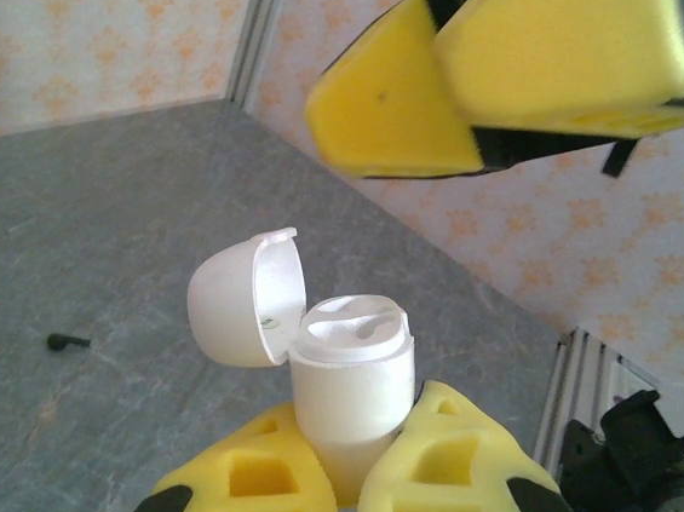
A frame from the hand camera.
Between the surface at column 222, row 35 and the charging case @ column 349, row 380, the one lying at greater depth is the surface at column 222, row 35.
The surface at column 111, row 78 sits 66.7 cm from the camera.
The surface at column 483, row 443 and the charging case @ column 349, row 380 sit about 2.2 cm from each other.
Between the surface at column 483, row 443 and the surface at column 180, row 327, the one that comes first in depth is the surface at column 483, row 443.
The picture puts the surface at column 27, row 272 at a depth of 44.5 cm.
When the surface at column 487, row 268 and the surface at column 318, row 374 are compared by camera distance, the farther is the surface at column 487, row 268.
